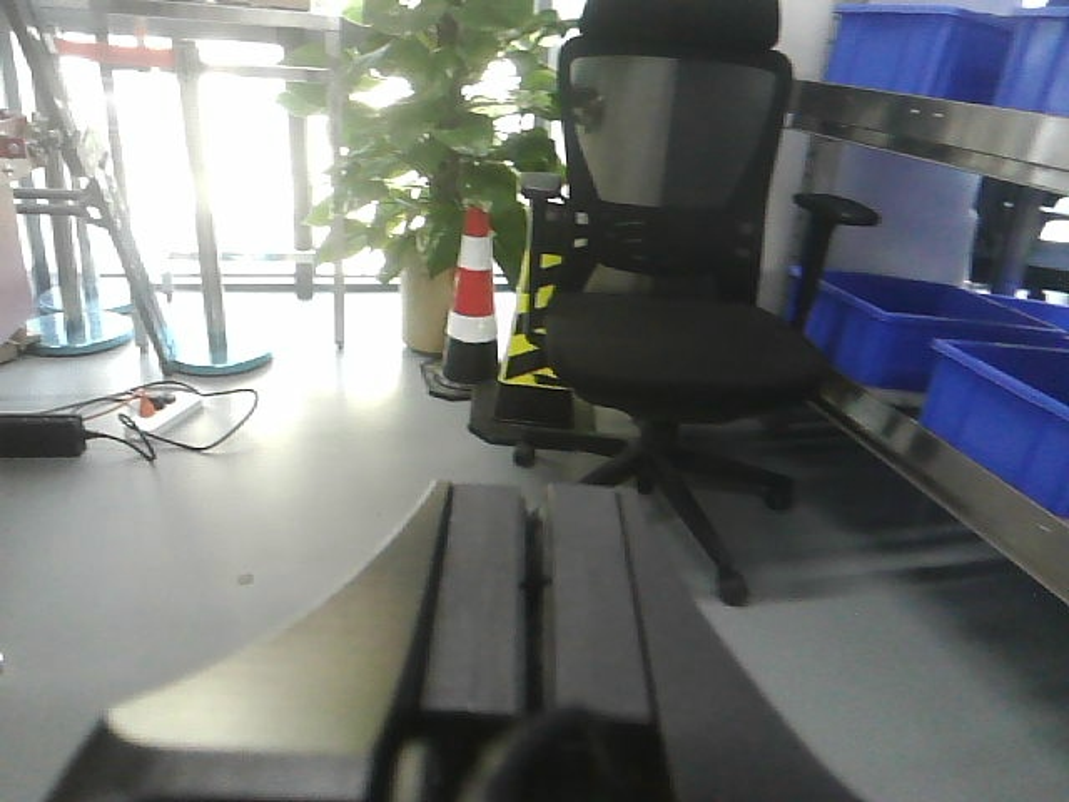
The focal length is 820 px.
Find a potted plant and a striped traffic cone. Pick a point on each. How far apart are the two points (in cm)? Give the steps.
Potted plant: at (436, 149), depth ≈ 213.8 cm
Striped traffic cone: at (470, 360), depth ≈ 224.3 cm
Gap in the image plane ≈ 55.0 cm
Depth gap = 224.3 - 213.8 = 10.5 cm
Total distance = sqrt(gap in the image plane^2 + depth gap^2) = sqrt(55.0^2 + 10.5^2) = 56.0 cm
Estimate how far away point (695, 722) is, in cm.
7.1
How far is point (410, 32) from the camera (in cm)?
204.9
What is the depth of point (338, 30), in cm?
214.0
